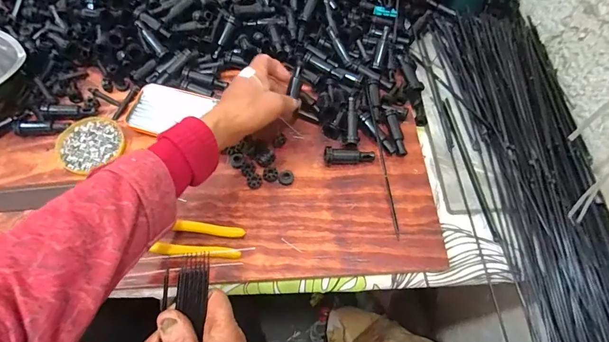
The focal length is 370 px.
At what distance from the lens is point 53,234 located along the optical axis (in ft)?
0.876

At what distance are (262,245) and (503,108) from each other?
1.259 feet

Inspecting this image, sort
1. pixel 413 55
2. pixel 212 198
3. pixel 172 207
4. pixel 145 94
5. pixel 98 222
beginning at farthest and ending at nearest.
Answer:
pixel 413 55, pixel 145 94, pixel 212 198, pixel 172 207, pixel 98 222

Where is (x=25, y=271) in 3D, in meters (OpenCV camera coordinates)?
(-0.188, 0.068, 0.248)

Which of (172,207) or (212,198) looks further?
(212,198)

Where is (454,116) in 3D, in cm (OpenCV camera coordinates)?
(21.9, -8.0, 53.8)

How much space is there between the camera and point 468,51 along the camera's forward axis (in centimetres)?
57.7

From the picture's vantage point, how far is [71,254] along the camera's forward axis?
0.266 metres

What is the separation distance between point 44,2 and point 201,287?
0.537 meters

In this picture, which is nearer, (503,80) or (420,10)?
(503,80)

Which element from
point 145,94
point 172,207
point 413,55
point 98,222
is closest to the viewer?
point 98,222

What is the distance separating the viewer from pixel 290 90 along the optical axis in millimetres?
485

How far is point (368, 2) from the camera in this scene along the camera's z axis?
0.600 meters

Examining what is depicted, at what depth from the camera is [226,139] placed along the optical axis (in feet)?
1.294

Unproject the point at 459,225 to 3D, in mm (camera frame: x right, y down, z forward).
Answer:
(198, 70, 470)

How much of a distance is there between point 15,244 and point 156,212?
0.104 meters

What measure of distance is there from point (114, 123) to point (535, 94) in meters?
0.589

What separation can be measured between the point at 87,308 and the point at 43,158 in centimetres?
30.6

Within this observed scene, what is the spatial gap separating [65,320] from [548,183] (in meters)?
0.529

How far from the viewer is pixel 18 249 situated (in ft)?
0.827

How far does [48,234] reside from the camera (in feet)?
0.873

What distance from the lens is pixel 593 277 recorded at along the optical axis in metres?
0.423

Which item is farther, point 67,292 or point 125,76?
point 125,76
